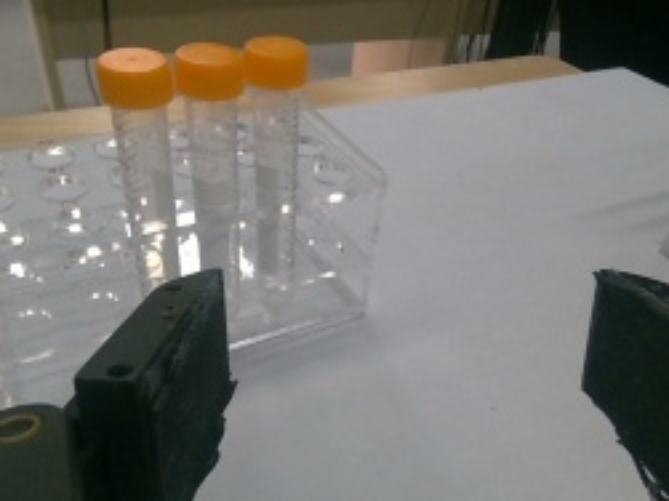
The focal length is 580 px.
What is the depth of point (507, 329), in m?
0.28
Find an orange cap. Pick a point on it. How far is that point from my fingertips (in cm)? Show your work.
Where the fingertips would meet: pixel (400, 311), depth ≈ 11.2 cm
Orange cap: pixel (134, 75), depth ≈ 16.2 cm
Ahead = object depth - fingertip depth = 16.2 - 11.2 = 5.0 cm
Right of the fingertips ≈ -7.0 cm
Down from the fingertips ≈ -6.5 cm
Total distance = sqrt(ahead^2 + right^2 + down^2) = sqrt(5.0^2 + (-7.0)^2 + (-6.5)^2) = 10.8 cm
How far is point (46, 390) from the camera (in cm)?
22.1
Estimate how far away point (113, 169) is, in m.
0.22
